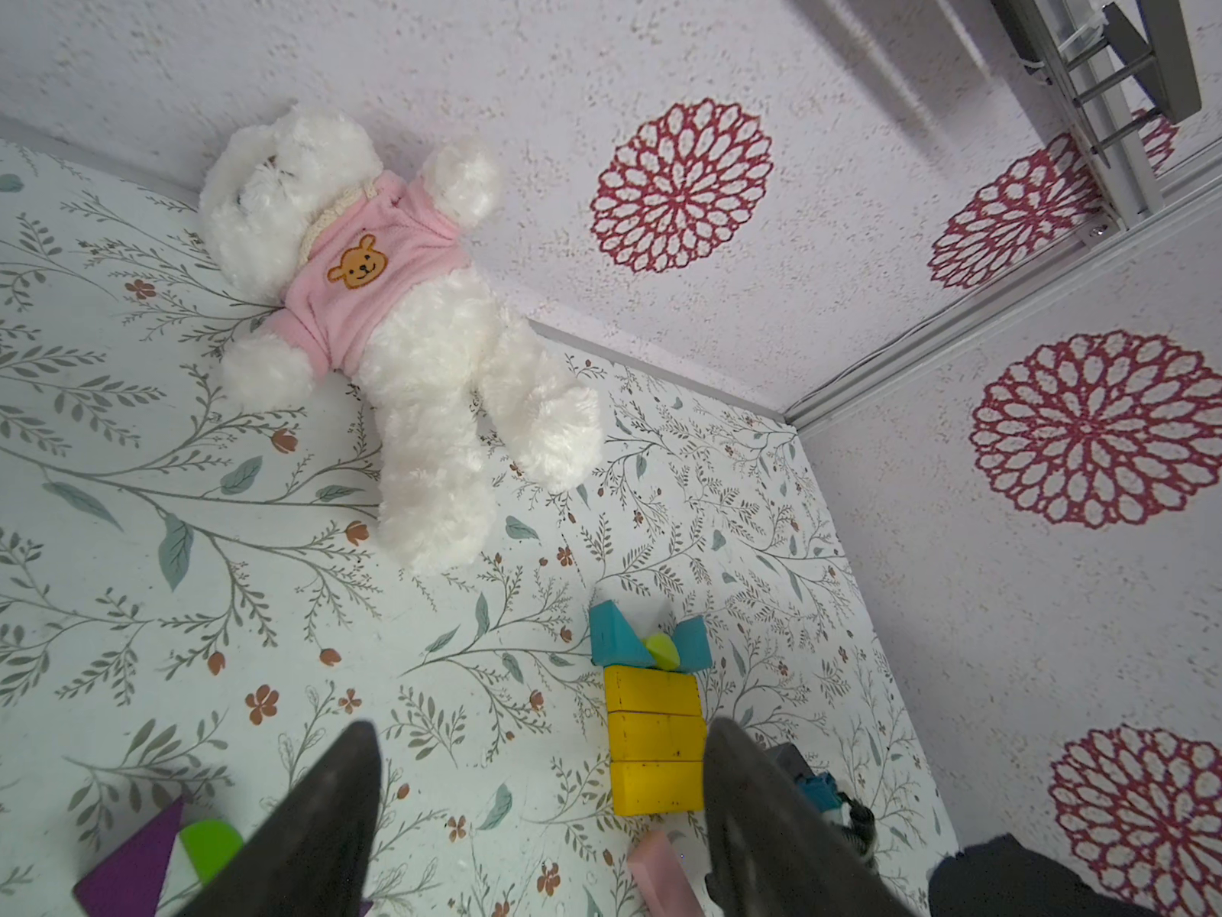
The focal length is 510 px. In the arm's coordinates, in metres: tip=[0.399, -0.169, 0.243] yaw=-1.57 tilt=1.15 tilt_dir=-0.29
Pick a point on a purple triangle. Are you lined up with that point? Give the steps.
Purple triangle: pixel (114, 876)
Spot straight below the gripper: (291, 797)
Error right in the picture ≈ -0.063 m
Error up in the picture ≈ -0.028 m
Picture right, in the arm's axes = (cos(yaw), sin(yaw)) = (cos(-1.57), sin(-1.57)) = (0.001, -1.000)
Picture up, in the arm's axes = (-sin(yaw), cos(yaw)) = (1.000, 0.001)
Move = error right × picture right + error up × picture up = -0.063 × (0.001, -1.000) + (-0.028) × (1.000, 0.001) = (-0.028, 0.063) m
Goal = tip + move = (0.399, -0.169) + (-0.028, 0.063) = (0.371, -0.106) m
Length of the move = √((-0.028)² + 0.063²) = 0.069 m
Lined up (within 0.02 m)? 0.069 ≥ 0.02, so no
